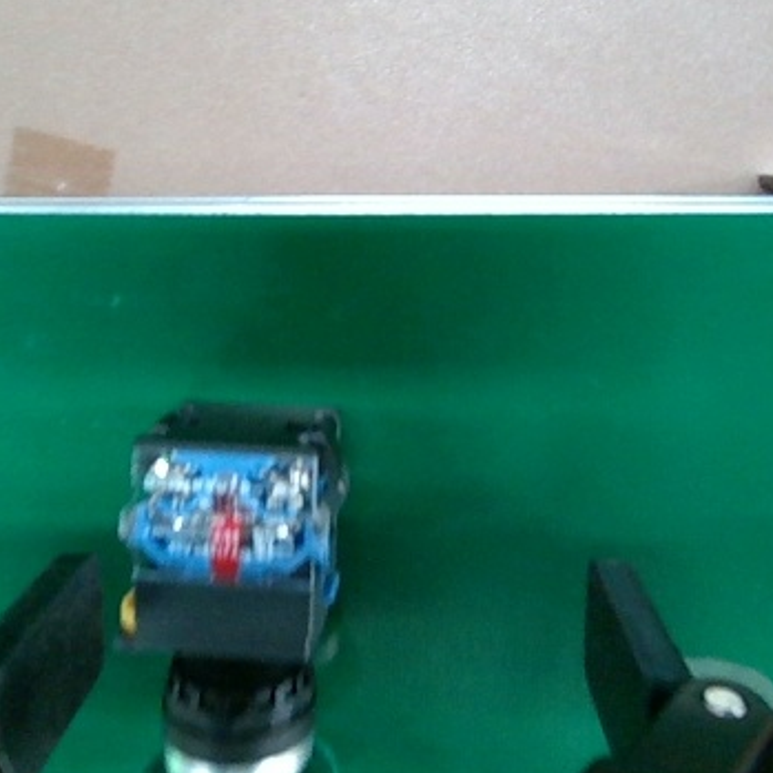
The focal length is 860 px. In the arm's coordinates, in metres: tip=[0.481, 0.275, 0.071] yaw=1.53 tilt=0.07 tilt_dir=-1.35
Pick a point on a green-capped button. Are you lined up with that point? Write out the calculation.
Green-capped button: at (233, 532)
Spot straight below the gripper: (352, 583)
Offset right in the image: about -0.017 m
Offset up in the image: about 0.019 m
Image right, in the arm's axes = (cos(yaw), sin(yaw)) = (cos(1.53), sin(1.53)) = (0.041, 0.999)
Image up, in the arm's axes = (-sin(yaw), cos(yaw)) = (-0.999, 0.041)
Move = offset right * image right + offset up * image up = -0.017 * (0.041, 0.999) + 0.019 * (-0.999, 0.041) = (-0.020, -0.016) m
New position = tip + move = (0.481, 0.275) + (-0.020, -0.016) = (0.461, 0.259) m
Distance to move = sqrt((-0.020)^2 + (-0.016)^2) = 0.026 m
Lined up (within 0.02 m)? 0.026 >= 0.02, so no
